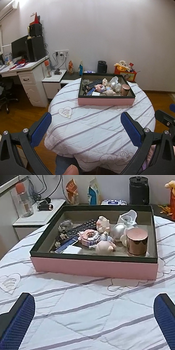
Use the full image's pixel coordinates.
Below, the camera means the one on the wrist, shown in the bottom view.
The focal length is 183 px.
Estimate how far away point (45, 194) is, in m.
1.47
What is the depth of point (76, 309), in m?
0.33
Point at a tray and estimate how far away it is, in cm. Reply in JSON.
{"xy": [94, 266], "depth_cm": 37.7}
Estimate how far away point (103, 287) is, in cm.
36.9
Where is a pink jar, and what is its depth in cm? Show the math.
Location: (137, 243)
Opposite edges: (126, 241), (147, 241)
Size in pixels = 147 - 126 = 21 px
True size ≈ 4.4 cm
Distance = focal length * true size / size in pixels = 183 * 4.4 / 21 = 38.3 cm
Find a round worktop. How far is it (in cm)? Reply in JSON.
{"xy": [82, 327], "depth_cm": 29.8}
